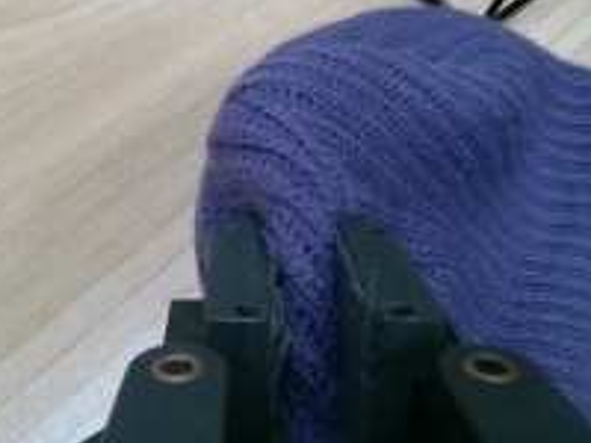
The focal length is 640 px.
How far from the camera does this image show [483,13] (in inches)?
9.17

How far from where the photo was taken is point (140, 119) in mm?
209

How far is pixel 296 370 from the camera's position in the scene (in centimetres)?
9.4

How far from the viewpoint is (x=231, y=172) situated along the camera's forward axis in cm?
11.7

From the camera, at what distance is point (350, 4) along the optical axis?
233mm

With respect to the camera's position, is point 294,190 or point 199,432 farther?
point 294,190

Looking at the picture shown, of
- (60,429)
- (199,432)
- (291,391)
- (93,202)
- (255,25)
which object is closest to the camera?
(199,432)

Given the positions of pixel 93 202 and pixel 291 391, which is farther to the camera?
pixel 93 202

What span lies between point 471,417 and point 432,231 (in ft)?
0.291

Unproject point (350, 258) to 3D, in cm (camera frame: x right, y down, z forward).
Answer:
(0.7, 0.5, 9.2)

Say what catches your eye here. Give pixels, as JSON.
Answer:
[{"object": "knit hat", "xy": [521, 172]}]

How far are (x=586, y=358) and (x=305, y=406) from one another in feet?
0.397

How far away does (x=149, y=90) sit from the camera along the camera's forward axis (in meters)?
0.214

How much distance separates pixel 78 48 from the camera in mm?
220

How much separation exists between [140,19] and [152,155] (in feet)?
0.185

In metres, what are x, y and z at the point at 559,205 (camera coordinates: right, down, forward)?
(0.079, -0.005, 0.201)

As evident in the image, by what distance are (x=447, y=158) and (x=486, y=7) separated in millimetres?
114

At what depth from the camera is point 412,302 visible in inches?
3.21
